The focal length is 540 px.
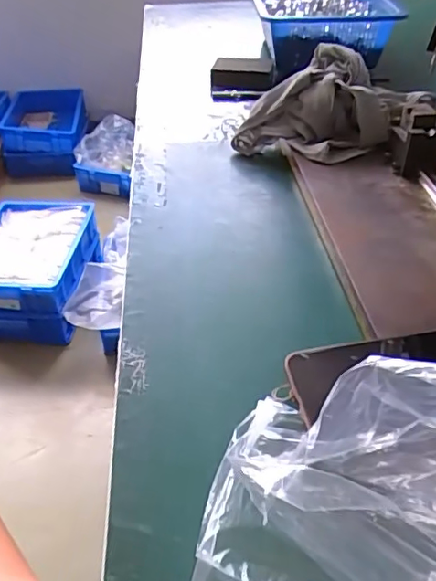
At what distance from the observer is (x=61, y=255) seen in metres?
1.487

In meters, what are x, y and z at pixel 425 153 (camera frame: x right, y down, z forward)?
(0.214, -0.142, 0.557)

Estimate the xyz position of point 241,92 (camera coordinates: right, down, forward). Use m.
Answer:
(0.037, -0.307, 0.820)

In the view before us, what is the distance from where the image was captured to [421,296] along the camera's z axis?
43.5 centimetres

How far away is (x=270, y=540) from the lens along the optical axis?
0.967ft

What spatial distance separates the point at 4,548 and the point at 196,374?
16.4cm

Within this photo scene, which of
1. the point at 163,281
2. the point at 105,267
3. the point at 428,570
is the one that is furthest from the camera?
the point at 105,267

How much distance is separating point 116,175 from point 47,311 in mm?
831

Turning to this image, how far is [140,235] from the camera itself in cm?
54.2

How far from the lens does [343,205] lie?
55.3 cm

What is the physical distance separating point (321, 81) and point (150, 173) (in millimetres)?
234

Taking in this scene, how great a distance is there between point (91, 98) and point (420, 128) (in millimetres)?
2255

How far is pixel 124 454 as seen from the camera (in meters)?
0.348

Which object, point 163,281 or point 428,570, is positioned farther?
point 163,281

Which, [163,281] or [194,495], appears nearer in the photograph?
[194,495]

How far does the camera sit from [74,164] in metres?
2.139

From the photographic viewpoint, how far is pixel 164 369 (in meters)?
0.406

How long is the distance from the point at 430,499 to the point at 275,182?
1.326ft

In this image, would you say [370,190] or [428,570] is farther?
[370,190]

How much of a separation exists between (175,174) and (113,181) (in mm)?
1502

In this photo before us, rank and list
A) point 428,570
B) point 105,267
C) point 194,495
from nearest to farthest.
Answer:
point 428,570 → point 194,495 → point 105,267

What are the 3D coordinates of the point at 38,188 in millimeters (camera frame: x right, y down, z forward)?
(-760, -432, 2234)

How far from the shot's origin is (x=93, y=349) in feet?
4.767
